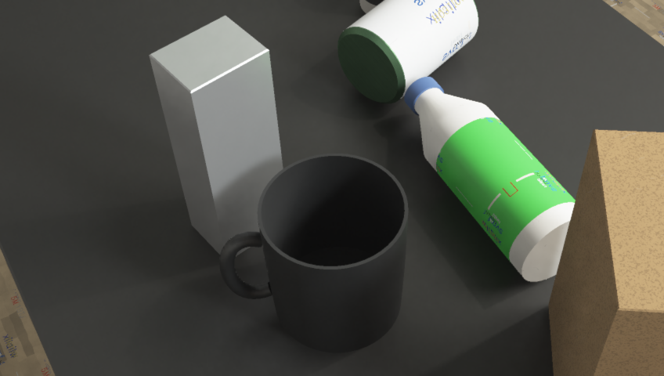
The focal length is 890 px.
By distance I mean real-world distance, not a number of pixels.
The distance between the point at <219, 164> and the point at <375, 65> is 20 cm.
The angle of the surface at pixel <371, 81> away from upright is 0 deg.
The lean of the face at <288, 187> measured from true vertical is 1 deg.
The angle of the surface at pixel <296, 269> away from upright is 0 deg.
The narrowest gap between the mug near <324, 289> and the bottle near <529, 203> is 7 cm.
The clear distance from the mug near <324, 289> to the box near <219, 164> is 3 cm.
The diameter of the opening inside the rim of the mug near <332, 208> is 9 cm.
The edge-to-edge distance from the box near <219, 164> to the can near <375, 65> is 13 cm.
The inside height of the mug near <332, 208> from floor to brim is 10 cm.
